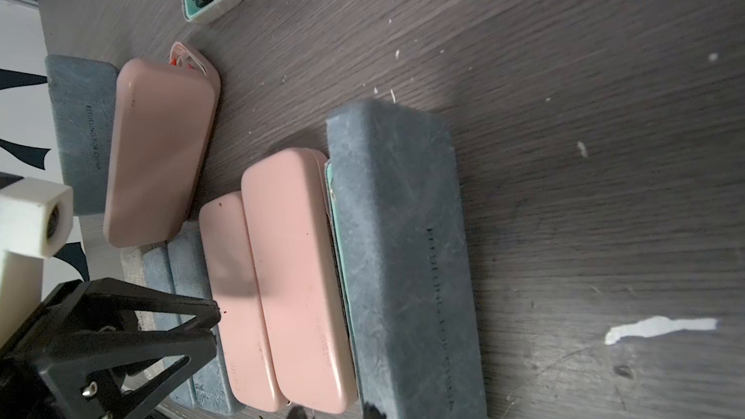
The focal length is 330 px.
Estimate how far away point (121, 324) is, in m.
0.216
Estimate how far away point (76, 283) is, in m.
0.223
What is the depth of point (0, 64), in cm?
63.5
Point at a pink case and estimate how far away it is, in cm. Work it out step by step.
Position in the image: (284, 184)
Endpoints: (281, 151), (314, 409)
Size in the image = sqrt((314 - 281)**2 + (409 - 151)**2) = 260 px
Actual size ~ 16.2 cm
Depth = focal length * actual size / size in the image = 330 * 16.2 / 260 = 20.6 cm
